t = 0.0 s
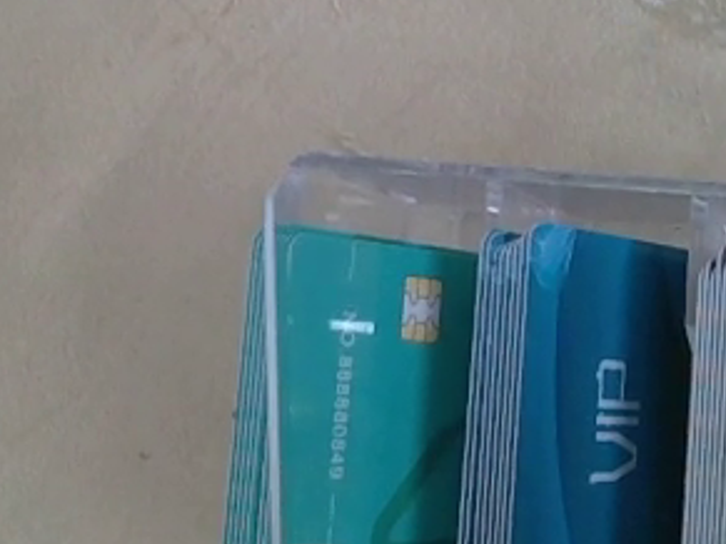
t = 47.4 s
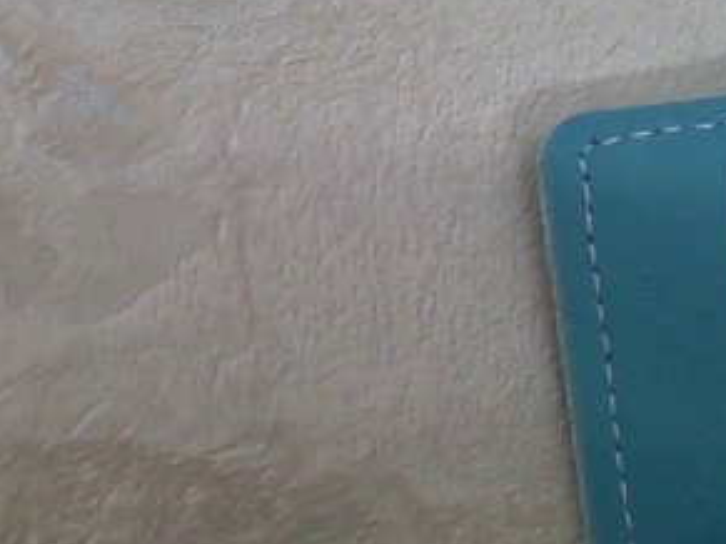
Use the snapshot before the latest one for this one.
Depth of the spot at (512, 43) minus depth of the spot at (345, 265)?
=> The gap is 2.4 inches.
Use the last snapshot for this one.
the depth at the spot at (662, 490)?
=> 3.9 inches.
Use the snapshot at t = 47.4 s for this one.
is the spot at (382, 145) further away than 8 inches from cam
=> no
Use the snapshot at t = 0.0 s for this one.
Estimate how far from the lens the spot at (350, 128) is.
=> It's 9.0 inches away.
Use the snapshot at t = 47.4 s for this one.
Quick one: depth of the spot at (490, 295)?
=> The camera is 4.0 inches from the spot at (490, 295).
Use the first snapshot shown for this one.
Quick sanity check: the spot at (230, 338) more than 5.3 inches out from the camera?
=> yes
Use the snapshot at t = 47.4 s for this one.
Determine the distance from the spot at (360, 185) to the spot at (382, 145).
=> Around 0.2 inches, point to point.
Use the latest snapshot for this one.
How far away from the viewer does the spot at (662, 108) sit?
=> I'd say 3.9 inches.
